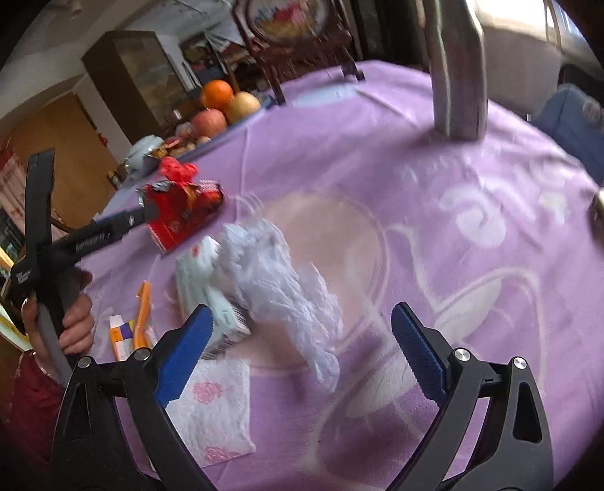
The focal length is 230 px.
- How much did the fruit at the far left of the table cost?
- The price of the fruit cannot be determined from the photo.
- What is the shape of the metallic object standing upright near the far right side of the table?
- It has a roughly cylindrical shape.
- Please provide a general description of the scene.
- The photo shows an indoor table covered with a purple patterned cloth, on which lie a crumpled translucent white bag, a red shiny package, a patterned paper napkin and several other small items. Fruit, a dark ornamental stand and a metallic upright object are placed farther back. A hand holding a black device is visible on the left, and two black gripper jaws with blue pads extend into the foreground.
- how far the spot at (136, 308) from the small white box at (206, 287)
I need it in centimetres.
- 13.1 cm
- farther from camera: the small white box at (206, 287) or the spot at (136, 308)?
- the spot at (136, 308)
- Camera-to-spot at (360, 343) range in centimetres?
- 12.1 cm
